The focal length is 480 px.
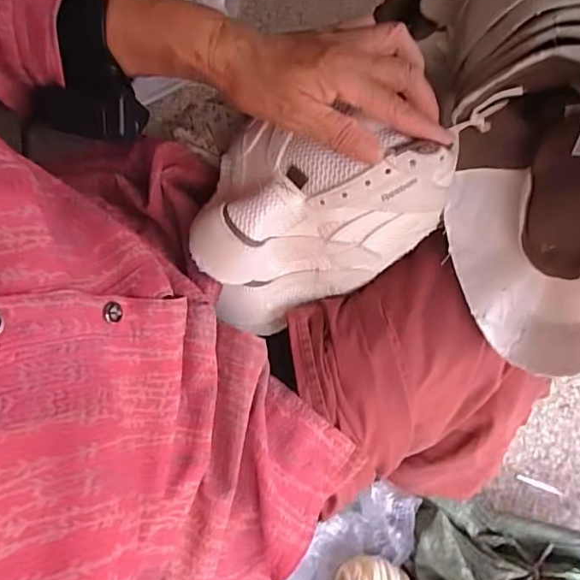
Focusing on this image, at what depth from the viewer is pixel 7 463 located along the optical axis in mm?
189

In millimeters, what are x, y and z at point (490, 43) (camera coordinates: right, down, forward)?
(145, -179, 333)

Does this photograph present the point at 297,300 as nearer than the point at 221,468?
No

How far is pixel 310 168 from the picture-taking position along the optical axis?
31.5cm

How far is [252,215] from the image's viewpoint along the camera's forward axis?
1.034 ft

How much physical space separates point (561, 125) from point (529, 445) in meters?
0.570

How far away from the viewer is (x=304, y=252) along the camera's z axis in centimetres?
34.6

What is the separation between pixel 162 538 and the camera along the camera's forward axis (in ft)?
0.948

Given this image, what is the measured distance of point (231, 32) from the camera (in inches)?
10.86

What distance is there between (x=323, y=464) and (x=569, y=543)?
47.2 centimetres

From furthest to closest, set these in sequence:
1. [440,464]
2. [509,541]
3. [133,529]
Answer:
[509,541], [440,464], [133,529]

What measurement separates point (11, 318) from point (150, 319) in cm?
8.0

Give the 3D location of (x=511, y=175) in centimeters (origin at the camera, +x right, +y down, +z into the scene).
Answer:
(16.6, -8.7, 35.2)

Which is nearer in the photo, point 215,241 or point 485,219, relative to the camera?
point 215,241

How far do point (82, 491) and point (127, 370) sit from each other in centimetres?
7.8

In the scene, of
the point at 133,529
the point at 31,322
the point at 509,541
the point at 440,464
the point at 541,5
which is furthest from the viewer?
the point at 509,541

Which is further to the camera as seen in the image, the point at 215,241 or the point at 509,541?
the point at 509,541

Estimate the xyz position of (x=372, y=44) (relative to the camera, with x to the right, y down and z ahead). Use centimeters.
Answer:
(5.3, -15.9, 29.7)

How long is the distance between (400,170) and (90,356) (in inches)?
8.37

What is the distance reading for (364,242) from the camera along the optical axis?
0.340 metres

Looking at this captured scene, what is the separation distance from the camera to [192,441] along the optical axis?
11.48 inches

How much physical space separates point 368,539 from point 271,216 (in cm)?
51.3

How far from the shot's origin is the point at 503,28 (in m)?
0.323
